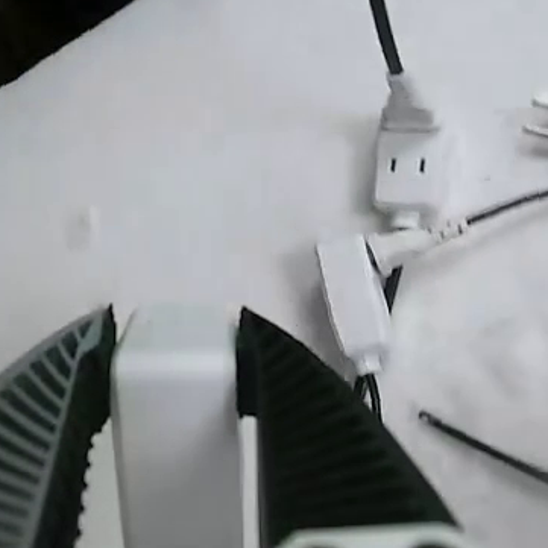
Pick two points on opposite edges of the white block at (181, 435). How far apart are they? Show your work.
Real size ≈ 2.1 cm
Edge pixels: (115, 437), (237, 435)
Size in pixels = √((237 − 115)² + (437 − 435)²) = 122 px
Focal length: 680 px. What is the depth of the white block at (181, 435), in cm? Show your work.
Depth = focal length × real size ÷ size in pixels = 680 × 2.1 ÷ 122 = 11.7 cm
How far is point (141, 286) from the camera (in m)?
0.347
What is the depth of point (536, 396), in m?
0.258
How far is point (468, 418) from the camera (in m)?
0.266
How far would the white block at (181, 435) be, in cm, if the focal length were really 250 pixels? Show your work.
Depth = focal length × real size ÷ size in pixels = 250 × 2.1 ÷ 122 = 4.3 cm
